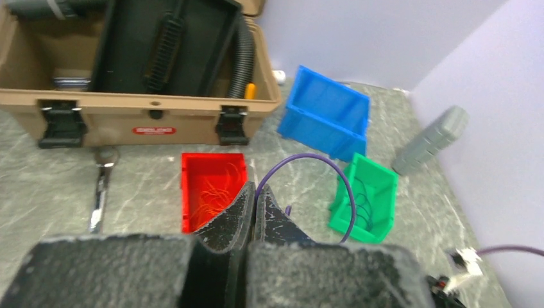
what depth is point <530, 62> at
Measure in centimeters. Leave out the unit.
66.8
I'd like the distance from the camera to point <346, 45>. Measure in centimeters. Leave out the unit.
77.1
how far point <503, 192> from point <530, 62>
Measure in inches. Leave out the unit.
12.9
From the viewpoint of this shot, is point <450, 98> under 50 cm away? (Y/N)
N.
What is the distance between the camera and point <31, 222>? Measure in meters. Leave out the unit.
0.451
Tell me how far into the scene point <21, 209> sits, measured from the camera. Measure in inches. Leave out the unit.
18.0
